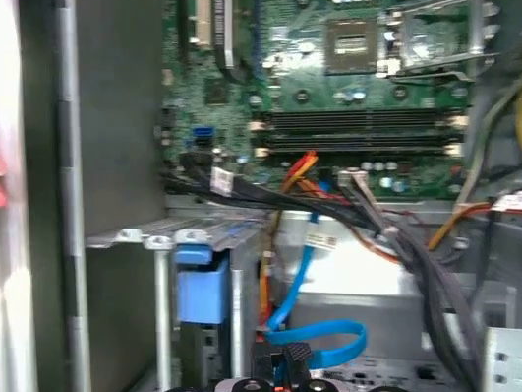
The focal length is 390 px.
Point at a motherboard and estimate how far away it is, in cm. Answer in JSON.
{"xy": [344, 65], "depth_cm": 30.6}
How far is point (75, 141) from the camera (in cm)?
19.2
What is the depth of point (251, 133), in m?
0.324
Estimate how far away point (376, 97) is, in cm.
30.4
